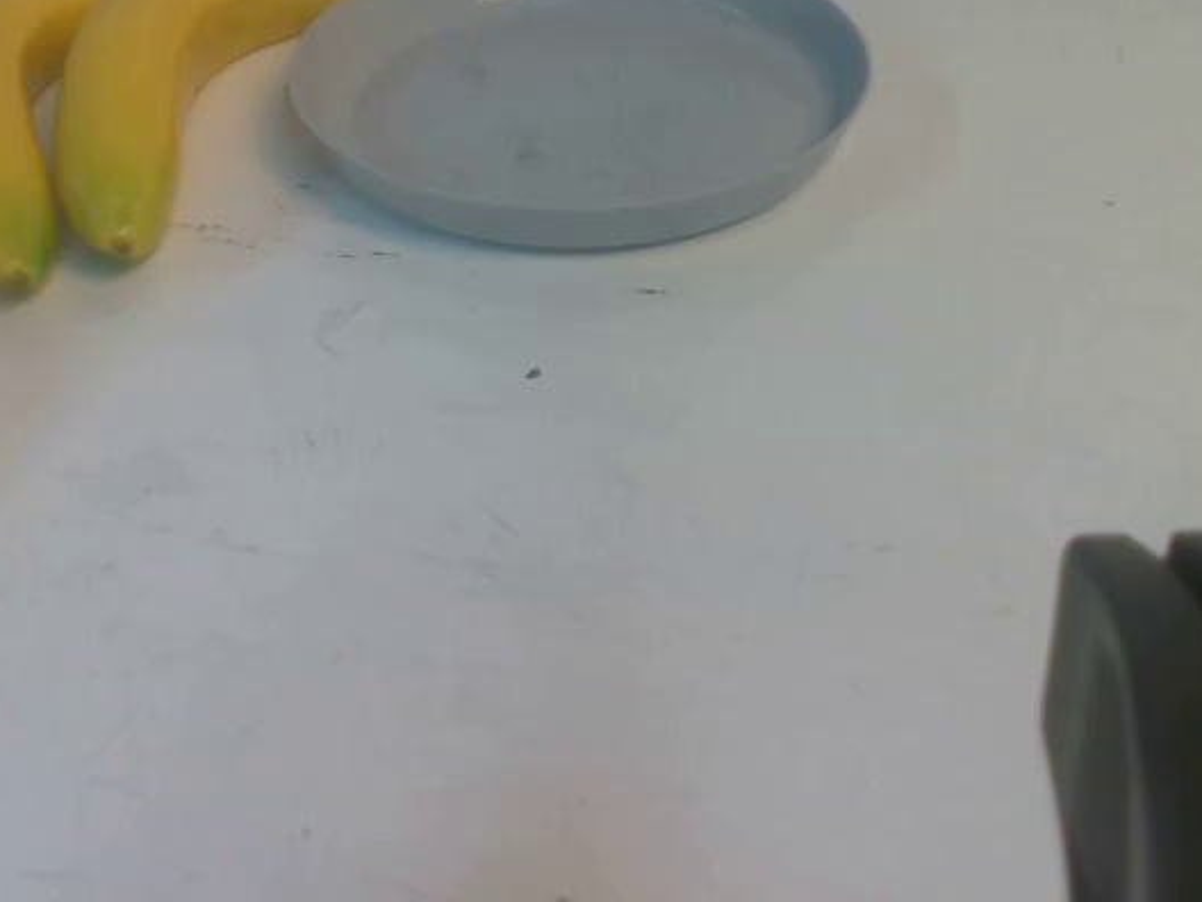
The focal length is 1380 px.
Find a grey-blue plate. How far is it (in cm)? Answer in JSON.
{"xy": [581, 208], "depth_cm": 39.4}
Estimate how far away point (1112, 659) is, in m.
0.10
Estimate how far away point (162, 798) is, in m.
0.27
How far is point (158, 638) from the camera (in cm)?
29.5
